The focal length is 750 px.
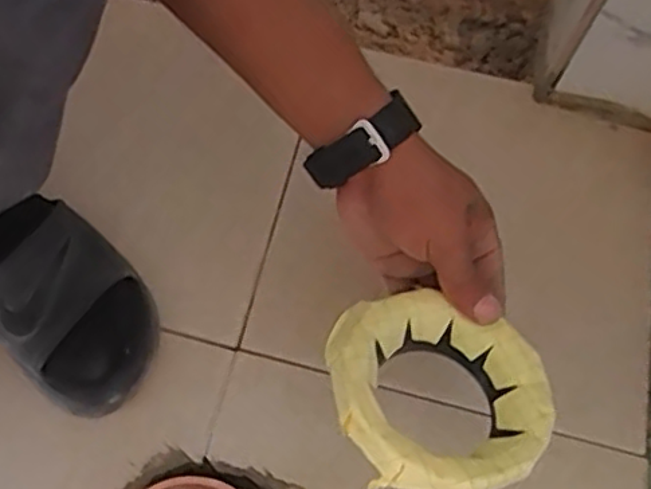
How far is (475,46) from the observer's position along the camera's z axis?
2.348 ft

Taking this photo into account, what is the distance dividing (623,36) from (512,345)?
0.880 feet

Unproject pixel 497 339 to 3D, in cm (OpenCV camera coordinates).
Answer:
(10.0, 5.5, 44.9)

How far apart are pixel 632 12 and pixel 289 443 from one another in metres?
0.385

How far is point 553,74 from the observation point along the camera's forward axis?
2.067 feet

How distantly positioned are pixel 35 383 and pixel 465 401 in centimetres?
30.3

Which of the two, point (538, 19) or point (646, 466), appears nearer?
point (646, 466)

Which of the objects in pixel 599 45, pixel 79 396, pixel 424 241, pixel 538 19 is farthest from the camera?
pixel 538 19

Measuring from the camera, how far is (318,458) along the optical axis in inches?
20.22

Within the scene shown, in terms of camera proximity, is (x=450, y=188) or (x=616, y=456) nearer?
(x=450, y=188)

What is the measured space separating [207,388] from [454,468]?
0.678 ft

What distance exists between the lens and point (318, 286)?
580 mm

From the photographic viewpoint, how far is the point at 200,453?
0.513m

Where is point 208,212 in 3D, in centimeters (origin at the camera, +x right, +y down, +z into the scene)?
(-9.3, -2.5, 59.3)

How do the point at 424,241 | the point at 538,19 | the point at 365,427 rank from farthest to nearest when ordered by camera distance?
the point at 538,19
the point at 424,241
the point at 365,427

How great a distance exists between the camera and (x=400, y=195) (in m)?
0.434

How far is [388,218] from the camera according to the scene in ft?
1.446

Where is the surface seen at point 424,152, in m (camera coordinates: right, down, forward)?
(0.056, -0.053, 0.437)

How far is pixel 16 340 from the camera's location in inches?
19.05

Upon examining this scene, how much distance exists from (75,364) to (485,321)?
27.2 centimetres

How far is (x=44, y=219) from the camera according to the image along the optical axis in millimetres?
531

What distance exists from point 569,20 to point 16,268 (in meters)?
0.446

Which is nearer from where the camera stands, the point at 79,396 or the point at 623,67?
the point at 79,396
